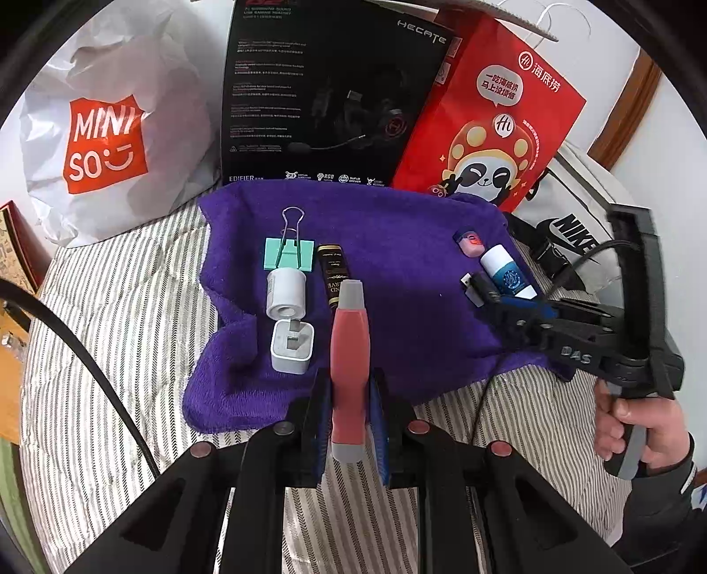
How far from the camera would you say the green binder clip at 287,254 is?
about 0.222 m
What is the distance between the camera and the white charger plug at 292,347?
about 0.165 m
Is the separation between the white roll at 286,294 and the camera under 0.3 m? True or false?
true
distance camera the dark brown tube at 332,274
about 0.225 m
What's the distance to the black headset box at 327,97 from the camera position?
about 0.207 m
